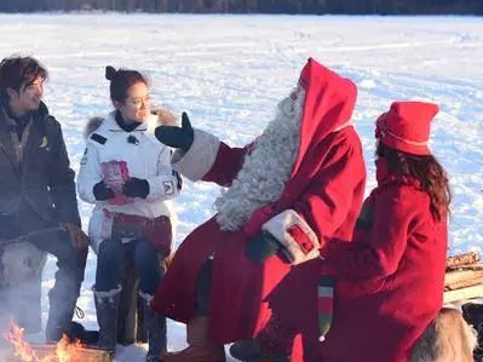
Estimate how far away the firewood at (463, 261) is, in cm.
521.9
